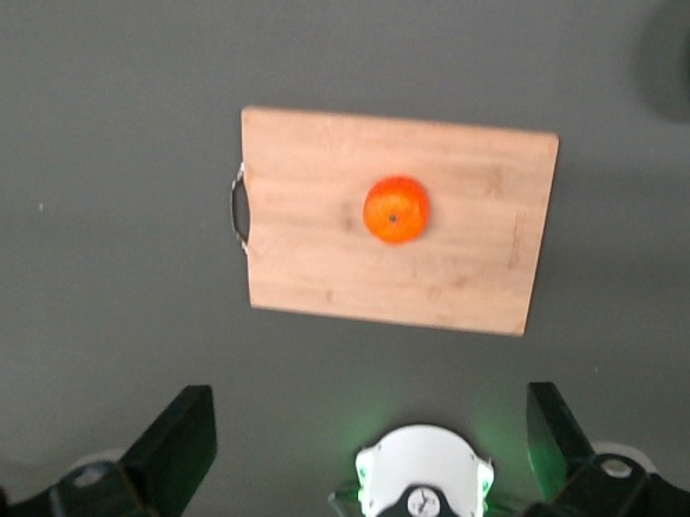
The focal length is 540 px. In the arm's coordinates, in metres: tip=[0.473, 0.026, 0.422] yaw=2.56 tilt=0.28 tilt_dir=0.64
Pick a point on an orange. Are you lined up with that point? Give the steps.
Orange: pixel (397, 203)
Spot straight below the gripper: (434, 138)
Gap right in the image ≈ -0.034 m
Gap up in the image ≈ -0.054 m
Image right, in the arm's axes = (cos(yaw), sin(yaw)) = (cos(2.56), sin(2.56)) = (-0.836, 0.549)
Image up, in the arm's axes = (-sin(yaw), cos(yaw)) = (-0.549, -0.836)
Move = gap right × image right + gap up × image up = -0.034 × (-0.836, 0.549) + (-0.054) × (-0.549, -0.836) = (0.058, 0.026) m
Target = tip + move = (0.473, 0.026) + (0.058, 0.026) = (0.531, 0.052) m
Distance to move = √(0.058² + 0.026²) = 0.064 m
Lined up (within 0.02 m)? 0.064 ≥ 0.02, so no
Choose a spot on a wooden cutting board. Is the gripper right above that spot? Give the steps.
Wooden cutting board: pixel (311, 165)
Spot straight below the gripper: (434, 138)
Gap right in the image ≈ -0.132 m
Gap up in the image ≈ -0.029 m
Image right, in the arm's axes = (cos(yaw), sin(yaw)) = (cos(2.56), sin(2.56)) = (-0.836, 0.549)
Image up, in the arm's axes = (-sin(yaw), cos(yaw)) = (-0.549, -0.836)
Move = gap right × image right + gap up × image up = -0.132 × (-0.836, 0.549) + (-0.029) × (-0.549, -0.836) = (0.126, -0.048) m
Target = tip + move = (0.473, 0.026) + (0.126, -0.048) = (0.599, -0.022) m
Distance to move = √(0.126² + (-0.048)²) = 0.135 m
Lined up (within 0.02 m)? 0.135 ≥ 0.02, so no
